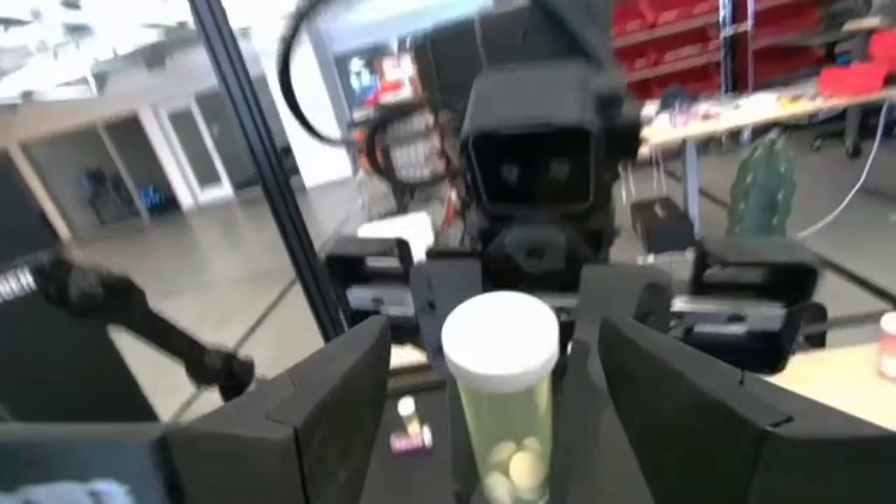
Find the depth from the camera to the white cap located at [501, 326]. 0.11 meters
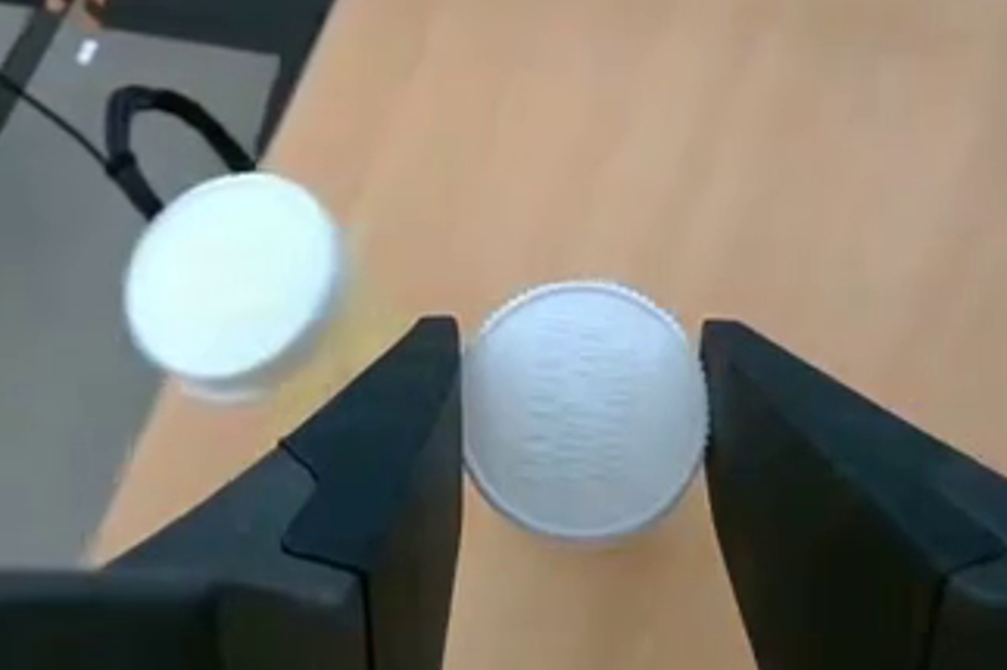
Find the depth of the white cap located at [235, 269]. 0.12 meters
